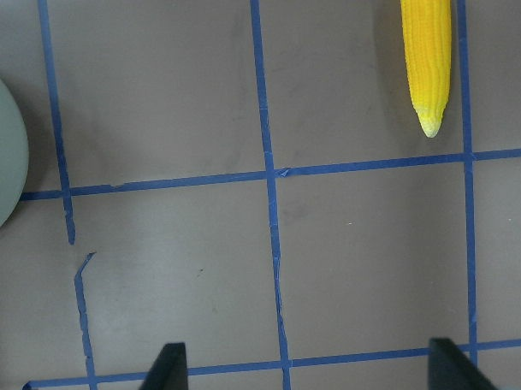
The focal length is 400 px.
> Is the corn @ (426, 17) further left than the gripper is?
no
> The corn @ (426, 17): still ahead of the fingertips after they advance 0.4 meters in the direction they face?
no
